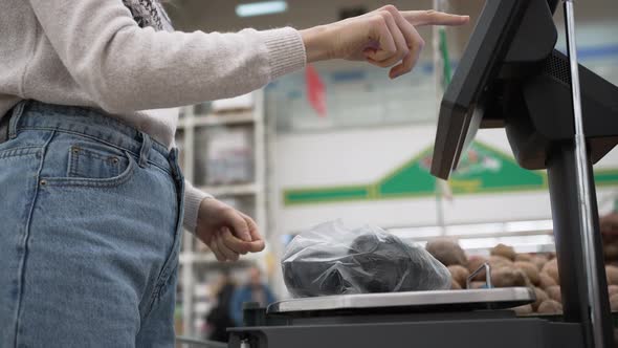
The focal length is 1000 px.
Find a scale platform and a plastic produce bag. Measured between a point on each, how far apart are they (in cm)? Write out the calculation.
Scale platform: at (412, 302), depth ~ 120.3 cm
Plastic produce bag: at (357, 262), depth ~ 131.1 cm
Offset across the image ~ 7.2 cm
Depth offset = 131.1 - 120.3 = 10.8 cm
Straight-line distance = sqrt(offset across the image**2 + depth offset**2) = sqrt(7.2**2 + 10.8**2) = 13.0 cm
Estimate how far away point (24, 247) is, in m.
1.148
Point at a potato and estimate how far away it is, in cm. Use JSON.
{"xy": [447, 252], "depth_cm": 195.0}
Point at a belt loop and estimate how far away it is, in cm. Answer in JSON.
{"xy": [16, 118], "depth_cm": 122.4}
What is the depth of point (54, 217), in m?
1.163
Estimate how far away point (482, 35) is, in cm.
125.1
